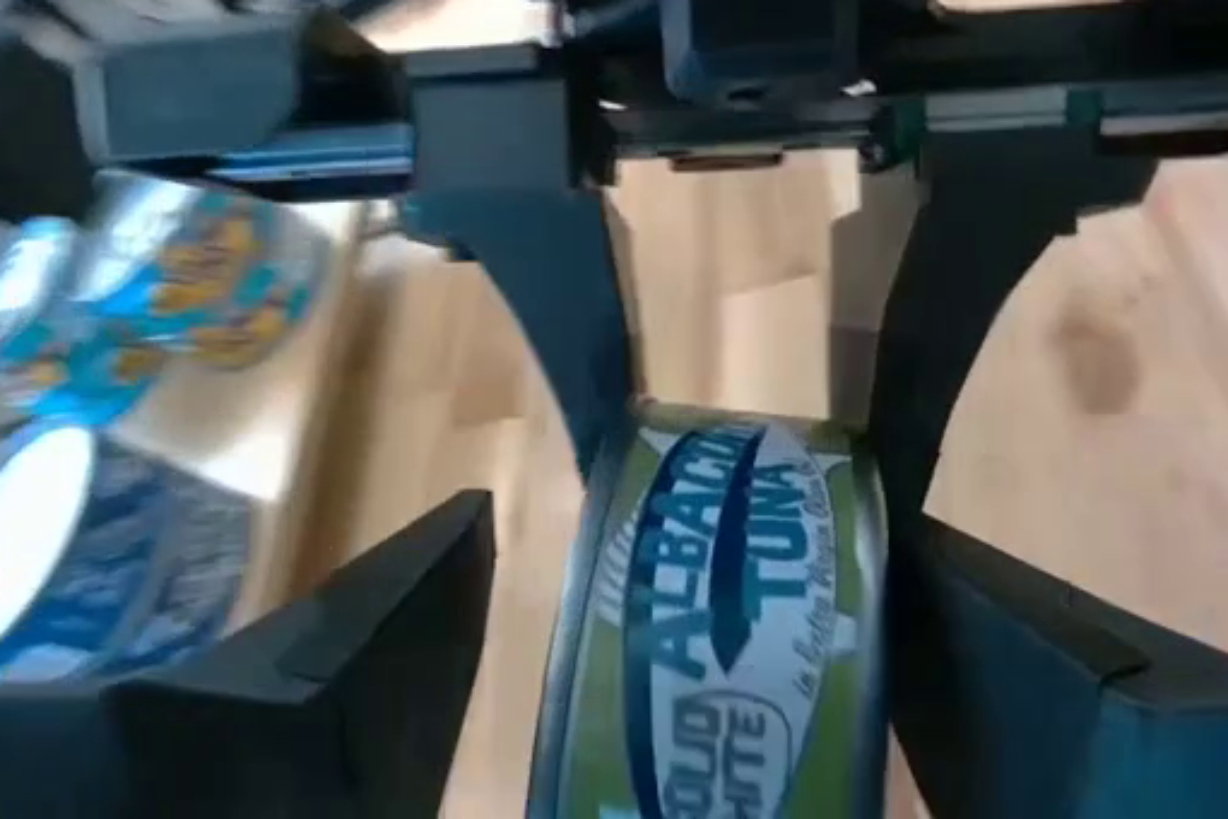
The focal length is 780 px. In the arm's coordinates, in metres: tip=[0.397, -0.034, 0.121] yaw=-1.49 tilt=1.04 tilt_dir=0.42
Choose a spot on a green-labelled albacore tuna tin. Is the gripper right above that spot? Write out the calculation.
Green-labelled albacore tuna tin: at (713, 719)
Where the gripper would land: (676, 529)
Error right in the picture ~ 0.009 m
Error up in the picture ~ -0.029 m
Picture right, in the arm's axes = (cos(yaw), sin(yaw)) = (cos(-1.49), sin(-1.49)) = (0.081, -0.997)
Picture up, in the arm's axes = (-sin(yaw), cos(yaw)) = (0.997, 0.081)
Move = error right * picture right + error up * picture up = 0.009 * (0.081, -0.997) + (-0.029) * (0.997, 0.081) = (-0.028, -0.011) m
Target = tip + move = (0.397, -0.034) + (-0.028, -0.011) = (0.369, -0.045) m
Distance to move = sqrt((-0.028)**2 + (-0.011)**2) = 0.030 m
Lined up (within 0.02 m)? 0.030 >= 0.02, so no
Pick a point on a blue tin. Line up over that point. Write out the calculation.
Blue tin: at (87, 569)
Where the gripper would land: (676, 529)
Error right in the picture ~ -0.202 m
Error up in the picture ~ 0.040 m (as if seen from straight overhead; perspective puts the point's pixel below the landing spot)
Picture right, in the arm's axes = (cos(yaw), sin(yaw)) = (cos(-1.49), sin(-1.49)) = (0.081, -0.997)
Picture up, in the arm's axes = (-sin(yaw), cos(yaw)) = (0.997, 0.081)
Move = error right * picture right + error up * picture up = -0.202 * (0.081, -0.997) + 0.040 * (0.997, 0.081) = (0.024, 0.205) m
Target = tip + move = (0.397, -0.034) + (0.024, 0.205) = (0.421, 0.171) m
Distance to move = sqrt(0.024**2 + 0.205**2) = 0.206 m
Lined up already (within 0.02 m)? 0.206 >= 0.02, so no
